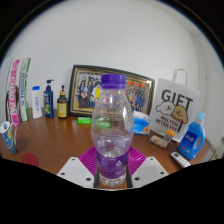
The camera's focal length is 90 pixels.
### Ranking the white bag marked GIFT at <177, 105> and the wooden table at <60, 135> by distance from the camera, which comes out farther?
the white bag marked GIFT

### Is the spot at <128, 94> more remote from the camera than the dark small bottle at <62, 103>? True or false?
true

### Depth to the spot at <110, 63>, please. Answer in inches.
22.7 inches

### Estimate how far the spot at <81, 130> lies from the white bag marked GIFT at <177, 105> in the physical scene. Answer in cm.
55.5 centimeters

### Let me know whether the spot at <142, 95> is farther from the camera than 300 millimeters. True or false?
true

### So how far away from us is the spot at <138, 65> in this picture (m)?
0.616 meters

